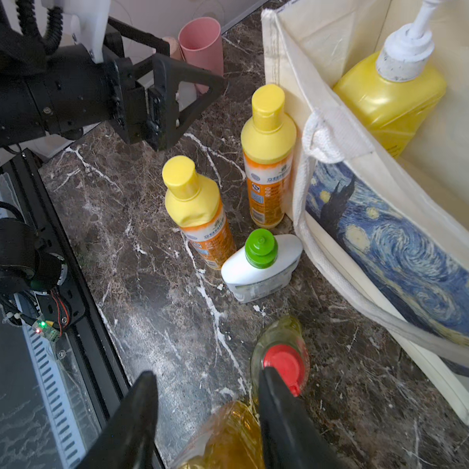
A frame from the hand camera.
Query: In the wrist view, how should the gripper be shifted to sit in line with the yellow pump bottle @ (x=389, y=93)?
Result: 15.3 cm to the right and 8.8 cm up
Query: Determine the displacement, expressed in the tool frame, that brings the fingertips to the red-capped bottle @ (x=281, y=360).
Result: 5.2 cm to the right, 6.9 cm down and 6.6 cm forward
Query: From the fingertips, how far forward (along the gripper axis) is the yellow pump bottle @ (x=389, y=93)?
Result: ~18.7 cm
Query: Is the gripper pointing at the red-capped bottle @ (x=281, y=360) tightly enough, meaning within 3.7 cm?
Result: no
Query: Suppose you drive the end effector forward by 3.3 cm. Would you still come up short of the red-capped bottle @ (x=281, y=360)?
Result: yes
